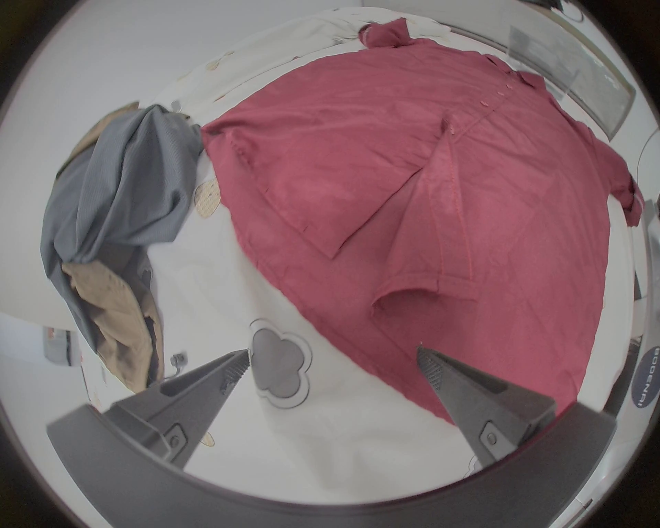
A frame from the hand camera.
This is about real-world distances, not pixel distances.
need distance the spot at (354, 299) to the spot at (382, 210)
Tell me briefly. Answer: approx 0.062 meters
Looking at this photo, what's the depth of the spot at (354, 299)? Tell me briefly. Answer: The depth is 0.100 meters.
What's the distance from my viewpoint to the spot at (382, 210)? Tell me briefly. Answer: I'd say 0.113 meters.
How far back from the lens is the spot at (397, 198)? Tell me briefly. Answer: Roughly 0.115 meters from the viewpoint.
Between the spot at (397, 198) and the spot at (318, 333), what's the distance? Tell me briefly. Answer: Somewhere around 0.102 meters.
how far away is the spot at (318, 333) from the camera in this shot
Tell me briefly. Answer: 0.100 meters or so.
